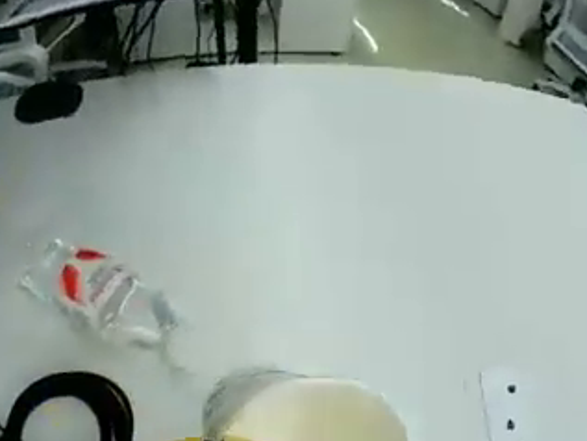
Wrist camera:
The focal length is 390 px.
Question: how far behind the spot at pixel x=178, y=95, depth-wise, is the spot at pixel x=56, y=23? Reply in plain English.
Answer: It's 0.79 metres deeper.

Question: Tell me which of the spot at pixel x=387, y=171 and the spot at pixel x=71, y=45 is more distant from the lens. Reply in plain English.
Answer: The spot at pixel x=71, y=45 is farther.

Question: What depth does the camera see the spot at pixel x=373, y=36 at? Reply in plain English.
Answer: Approximately 2.30 metres.

